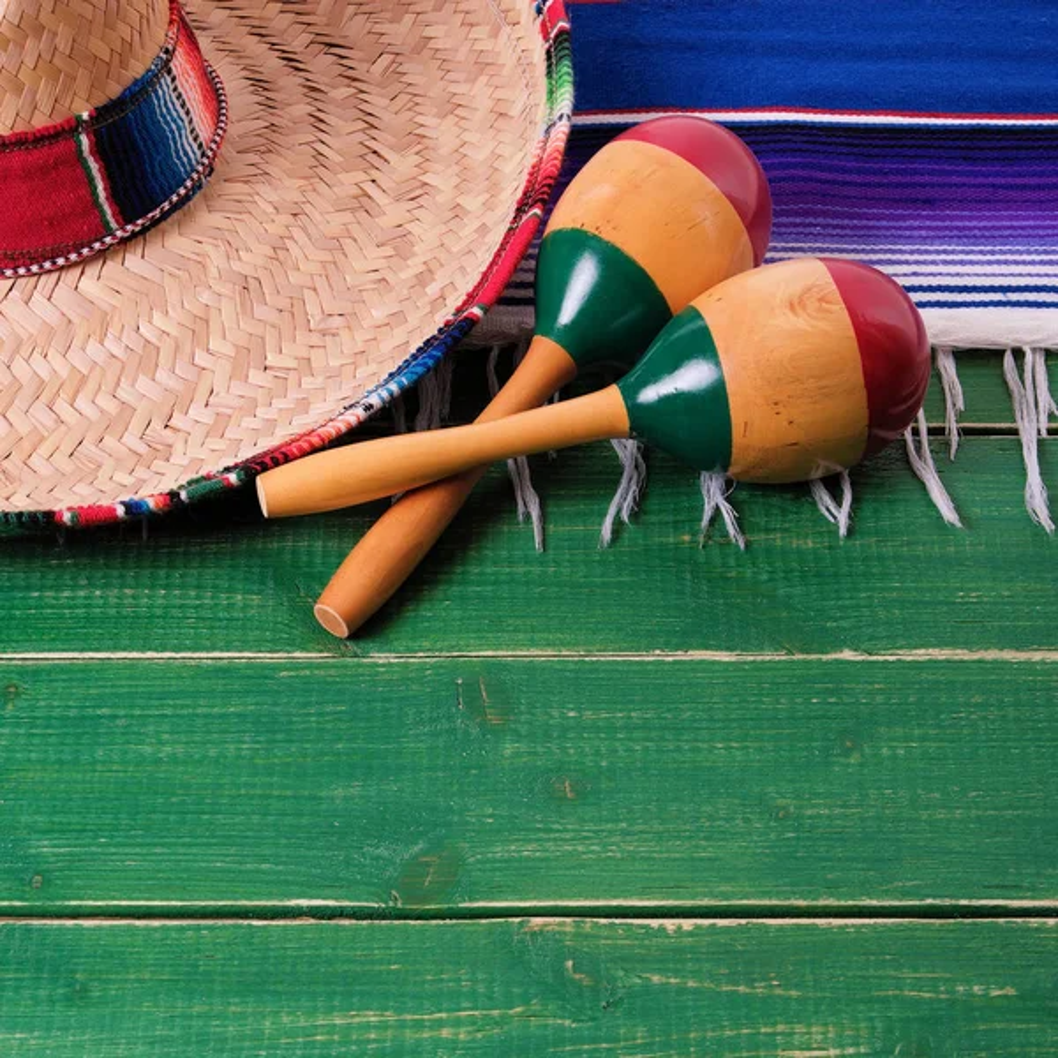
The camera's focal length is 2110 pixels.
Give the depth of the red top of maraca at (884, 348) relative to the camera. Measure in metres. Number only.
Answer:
0.750
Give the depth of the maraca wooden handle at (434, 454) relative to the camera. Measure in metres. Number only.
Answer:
0.767
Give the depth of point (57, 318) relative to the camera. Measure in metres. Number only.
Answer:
0.770
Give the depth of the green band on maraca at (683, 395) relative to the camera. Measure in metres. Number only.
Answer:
0.764
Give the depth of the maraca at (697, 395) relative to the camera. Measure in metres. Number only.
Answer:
0.762
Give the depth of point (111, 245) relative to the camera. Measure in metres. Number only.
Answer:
0.779
